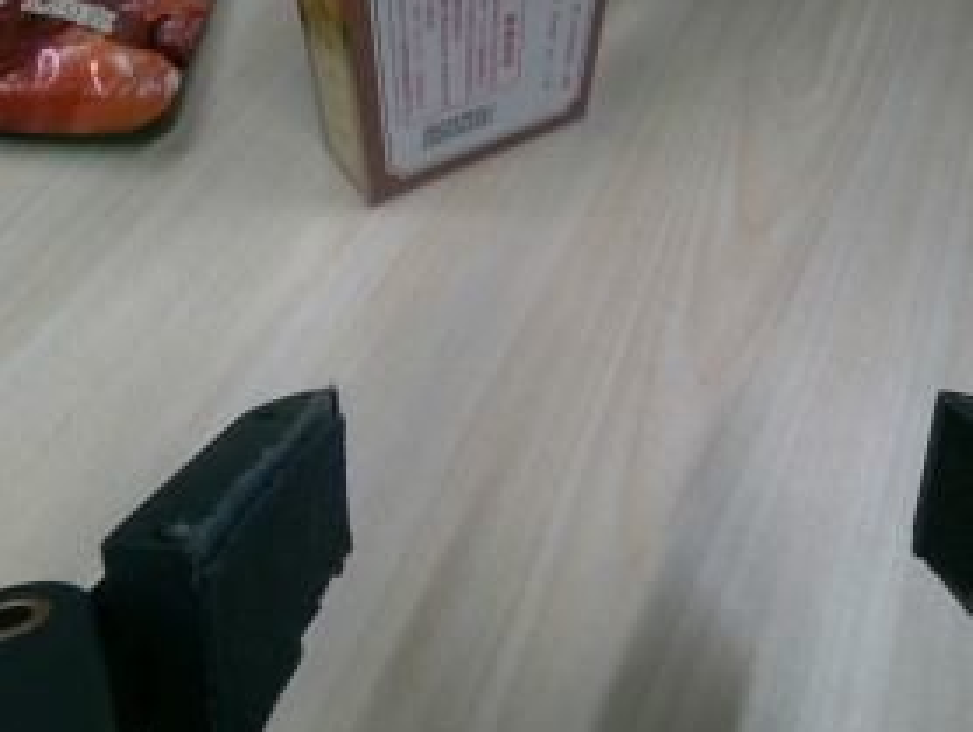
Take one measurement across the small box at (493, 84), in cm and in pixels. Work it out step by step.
True size ≈ 6.1 cm
Edges: (316, 84), (589, 84)
Apparent size = 589 − 316 = 273 px
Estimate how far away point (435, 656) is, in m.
0.124
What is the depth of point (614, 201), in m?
0.175
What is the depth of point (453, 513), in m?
0.136
